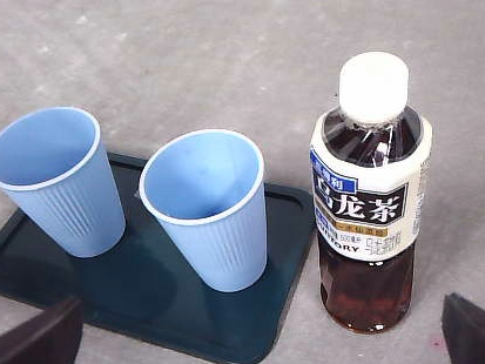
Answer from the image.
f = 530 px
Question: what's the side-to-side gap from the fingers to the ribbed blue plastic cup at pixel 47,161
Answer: 17.0 centimeters left.

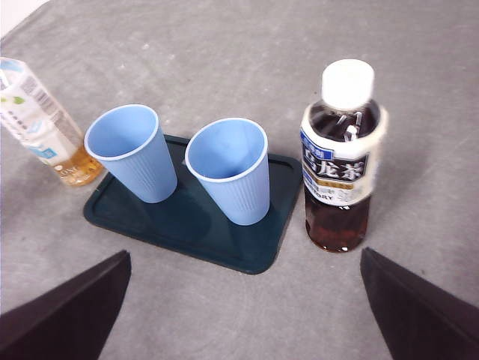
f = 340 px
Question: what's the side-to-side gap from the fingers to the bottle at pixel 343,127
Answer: 6.4 centimeters right.

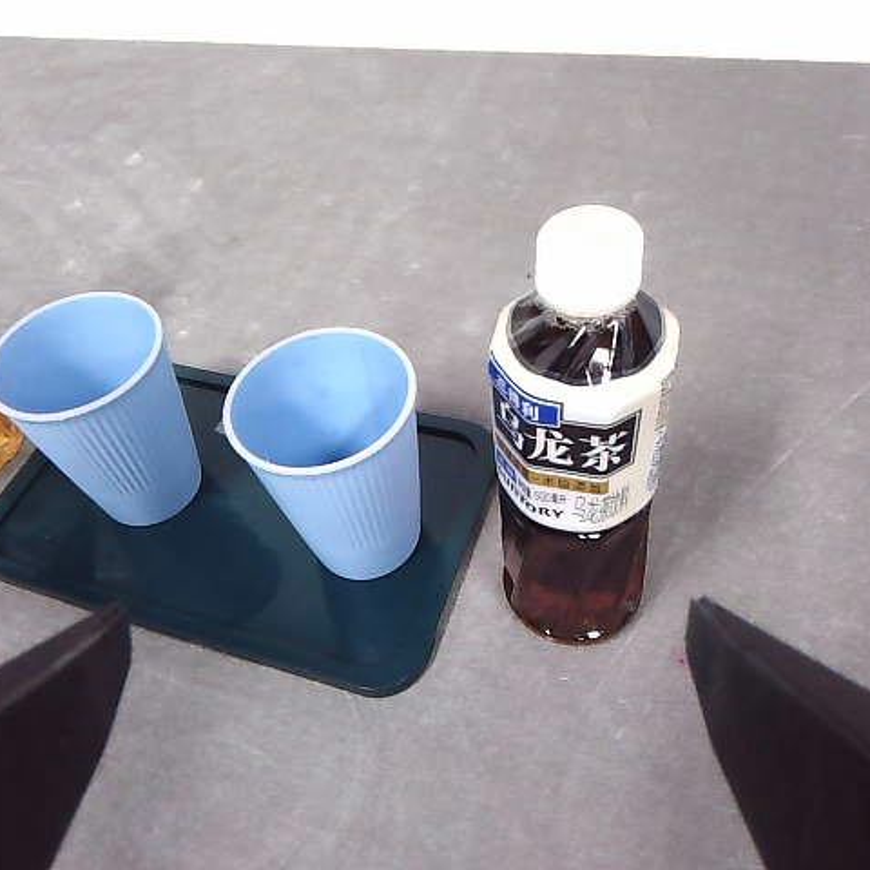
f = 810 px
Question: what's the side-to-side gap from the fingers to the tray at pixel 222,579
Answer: 9.5 centimeters left.

